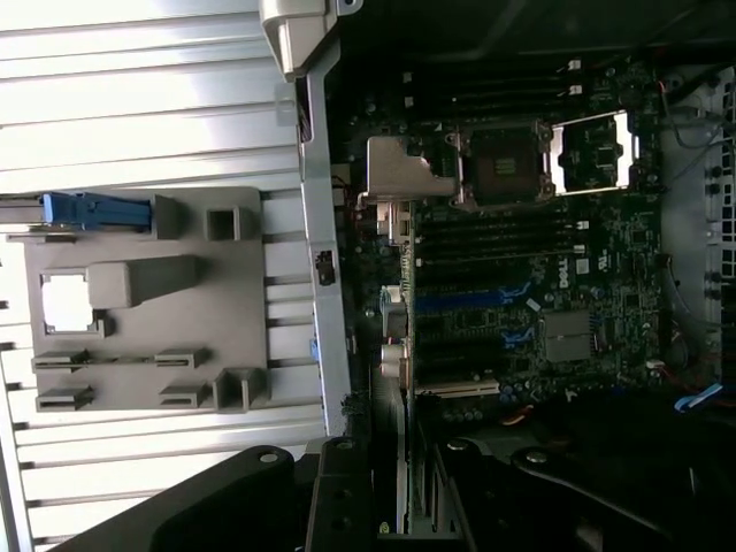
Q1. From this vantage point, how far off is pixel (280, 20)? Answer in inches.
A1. 9.7 in.

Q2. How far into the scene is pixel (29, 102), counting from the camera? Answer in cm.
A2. 40.5 cm.

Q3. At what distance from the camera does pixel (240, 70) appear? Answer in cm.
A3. 40.3 cm.

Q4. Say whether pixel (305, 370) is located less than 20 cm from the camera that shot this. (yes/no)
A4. No.

